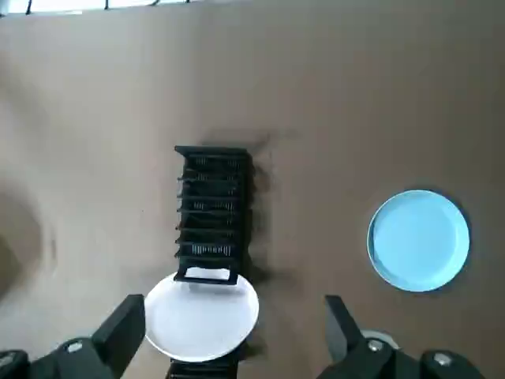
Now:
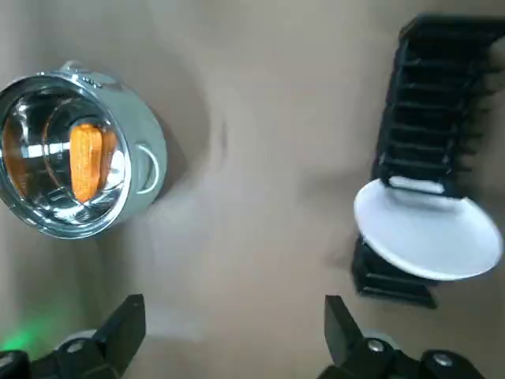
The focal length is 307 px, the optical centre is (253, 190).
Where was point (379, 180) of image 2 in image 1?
[175, 274]
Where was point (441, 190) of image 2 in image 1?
[228, 276]
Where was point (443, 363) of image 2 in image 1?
on the gripper
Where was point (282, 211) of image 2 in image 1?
[110, 306]
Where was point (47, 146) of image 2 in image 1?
out of view
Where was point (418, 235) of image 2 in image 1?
[202, 321]
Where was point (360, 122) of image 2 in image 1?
[167, 223]
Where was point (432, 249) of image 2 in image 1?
[205, 334]
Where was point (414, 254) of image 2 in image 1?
[184, 341]
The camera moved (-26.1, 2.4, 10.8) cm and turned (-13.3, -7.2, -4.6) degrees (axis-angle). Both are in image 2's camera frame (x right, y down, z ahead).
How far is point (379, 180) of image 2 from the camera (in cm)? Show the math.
In image 1: (175, 274)
Lens distortion: small
With the camera's turn undone = (175, 274) rotated by (13.3, 7.2, 4.6) degrees = (214, 195)
Disparity in x = 214 − 379 = -165 px
Pixels from centre = 214 − 253 = -39 px
Depth = (focal length × move right − pixels from centre × move ahead) ÷ disparity = (307 × (-26.1) − (-39) × 10.8) ÷ (-165) = (-8012.7 − (-421.2)) ÷ (-165) = -7591.5 ÷ (-165) = 46.0 cm
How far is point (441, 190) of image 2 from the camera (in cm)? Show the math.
In image 1: (228, 276)
Lens distortion: small
With the camera's turn undone = (228, 276) rotated by (13.3, 7.2, 4.6) degrees = (263, 202)
Disparity in x = 263 − 441 = -178 px
Pixels from centre = 263 − 253 = 10 px
Depth = (focal length × move right − pixels from centre × move ahead) ÷ disparity = (307 × (-26.1) − 10 × 10.8) ÷ (-178) = (-8012.7 − 108) ÷ (-178) = -8120.7 ÷ (-178) = 45.6 cm
